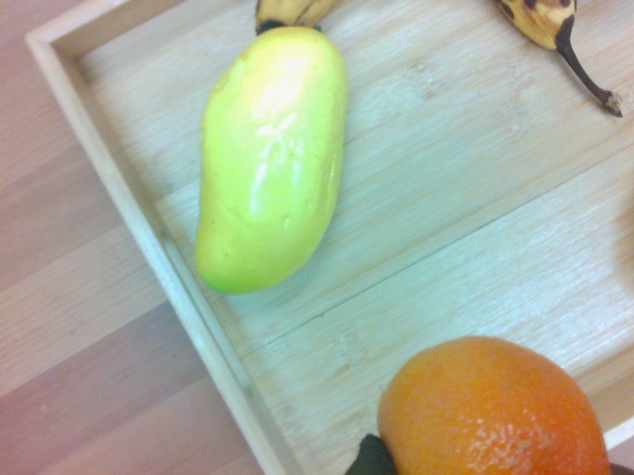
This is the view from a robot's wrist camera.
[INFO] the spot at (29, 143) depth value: 30.0 centimeters.
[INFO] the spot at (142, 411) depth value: 30.4 centimeters.
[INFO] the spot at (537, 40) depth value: 28.2 centimeters.
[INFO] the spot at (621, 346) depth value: 29.0 centimeters.
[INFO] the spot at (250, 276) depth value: 25.6 centimeters.
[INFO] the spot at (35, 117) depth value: 30.1 centimeters.
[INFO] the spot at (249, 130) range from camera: 24.6 centimeters.
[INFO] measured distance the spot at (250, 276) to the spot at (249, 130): 6.2 centimeters.
